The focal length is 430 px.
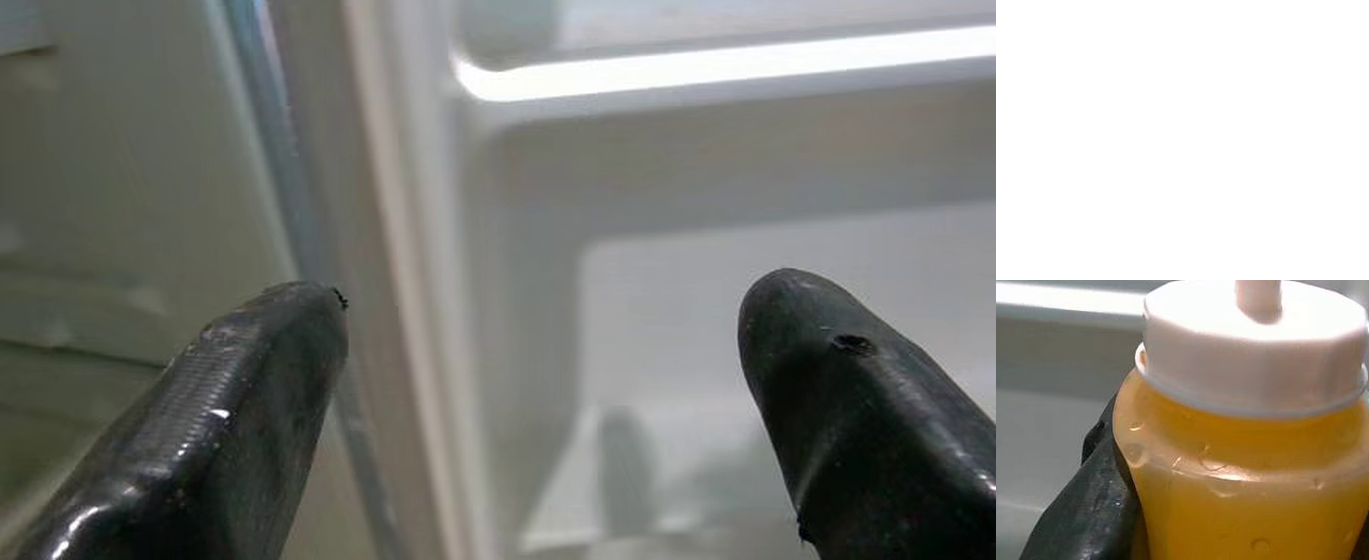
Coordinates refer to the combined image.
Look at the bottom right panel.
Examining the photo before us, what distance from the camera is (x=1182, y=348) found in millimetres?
58

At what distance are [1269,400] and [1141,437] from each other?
0.020m

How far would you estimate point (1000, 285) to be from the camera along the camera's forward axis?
0.217m

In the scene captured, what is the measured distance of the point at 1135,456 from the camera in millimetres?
64

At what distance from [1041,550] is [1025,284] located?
0.614 feet

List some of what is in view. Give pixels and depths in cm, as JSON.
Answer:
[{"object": "yellow squeeze bottle", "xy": [1251, 501], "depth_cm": 5.8}]

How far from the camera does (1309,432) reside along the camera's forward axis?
0.060 m

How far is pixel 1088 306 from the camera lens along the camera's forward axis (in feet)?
0.655

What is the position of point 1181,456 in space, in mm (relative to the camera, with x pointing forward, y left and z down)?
(61, 0, 5)

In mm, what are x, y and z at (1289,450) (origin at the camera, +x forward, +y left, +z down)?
(59, -15, 4)

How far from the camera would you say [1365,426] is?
0.066 metres

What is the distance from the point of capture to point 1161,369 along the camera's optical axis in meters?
0.062

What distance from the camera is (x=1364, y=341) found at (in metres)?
0.061

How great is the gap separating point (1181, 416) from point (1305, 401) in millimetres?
18
